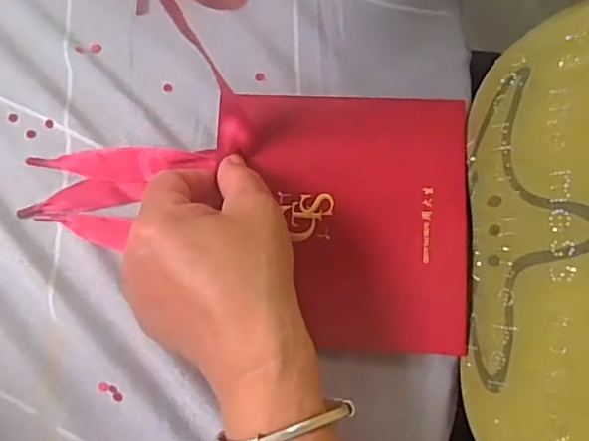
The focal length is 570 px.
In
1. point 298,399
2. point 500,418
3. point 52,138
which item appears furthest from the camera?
point 52,138

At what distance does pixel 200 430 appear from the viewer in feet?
0.988

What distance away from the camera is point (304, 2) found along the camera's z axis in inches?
13.76

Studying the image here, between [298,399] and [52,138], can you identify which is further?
[52,138]

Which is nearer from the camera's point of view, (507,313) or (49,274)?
(507,313)

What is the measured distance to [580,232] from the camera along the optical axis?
252mm

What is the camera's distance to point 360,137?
31.4 cm

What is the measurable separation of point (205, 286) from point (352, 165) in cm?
11.6

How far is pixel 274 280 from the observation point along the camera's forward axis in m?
0.247

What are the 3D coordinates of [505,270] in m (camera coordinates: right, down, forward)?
(0.105, 0.025, 0.281)

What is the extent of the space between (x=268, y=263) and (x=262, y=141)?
89 mm

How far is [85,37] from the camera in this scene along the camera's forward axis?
0.350 metres

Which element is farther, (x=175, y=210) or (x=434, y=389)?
(x=434, y=389)

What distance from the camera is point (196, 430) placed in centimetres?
30.1

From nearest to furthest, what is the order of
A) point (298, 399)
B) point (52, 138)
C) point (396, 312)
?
point (298, 399) → point (396, 312) → point (52, 138)

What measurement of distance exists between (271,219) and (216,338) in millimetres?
58

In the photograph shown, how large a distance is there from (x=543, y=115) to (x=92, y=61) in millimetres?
256

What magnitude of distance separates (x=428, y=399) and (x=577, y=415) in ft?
0.281

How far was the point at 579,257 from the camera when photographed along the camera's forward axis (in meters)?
0.251

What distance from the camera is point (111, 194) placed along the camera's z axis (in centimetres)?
32.7

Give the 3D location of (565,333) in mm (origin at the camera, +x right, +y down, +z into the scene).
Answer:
(118, 49, 247)

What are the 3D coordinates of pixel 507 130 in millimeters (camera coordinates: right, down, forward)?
(105, -44, 280)

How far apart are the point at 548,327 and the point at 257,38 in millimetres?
230
